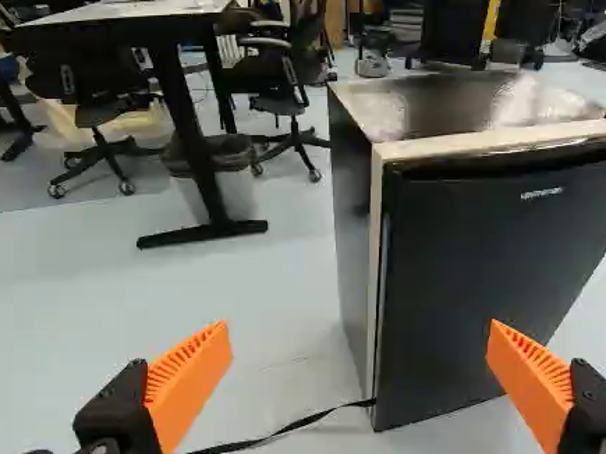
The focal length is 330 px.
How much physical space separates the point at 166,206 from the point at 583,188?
1870 millimetres

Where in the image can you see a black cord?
(269, 437)

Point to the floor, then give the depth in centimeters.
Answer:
(43, 340), 125.8 centimeters

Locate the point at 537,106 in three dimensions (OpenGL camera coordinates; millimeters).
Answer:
(406, 212, -536)

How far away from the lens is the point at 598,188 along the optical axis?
17.76 inches

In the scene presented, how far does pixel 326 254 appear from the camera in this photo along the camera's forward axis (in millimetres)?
1481

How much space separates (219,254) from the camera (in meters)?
1.557

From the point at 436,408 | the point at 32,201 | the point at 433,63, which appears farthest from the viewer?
the point at 433,63

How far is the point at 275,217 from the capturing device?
1.760m

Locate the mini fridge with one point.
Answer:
(355, 205)

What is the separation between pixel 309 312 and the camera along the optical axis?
4.009 ft

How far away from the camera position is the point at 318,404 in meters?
0.937

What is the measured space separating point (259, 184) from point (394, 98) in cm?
150.1

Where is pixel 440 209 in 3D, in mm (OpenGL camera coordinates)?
(189, 24, -437)

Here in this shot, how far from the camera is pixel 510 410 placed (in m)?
0.832

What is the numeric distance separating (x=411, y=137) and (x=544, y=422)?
1.400 feet

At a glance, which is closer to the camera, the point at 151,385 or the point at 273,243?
the point at 151,385

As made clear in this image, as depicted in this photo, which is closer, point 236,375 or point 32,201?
point 236,375

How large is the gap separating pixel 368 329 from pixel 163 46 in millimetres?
812

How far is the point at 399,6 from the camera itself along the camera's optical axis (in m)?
3.966
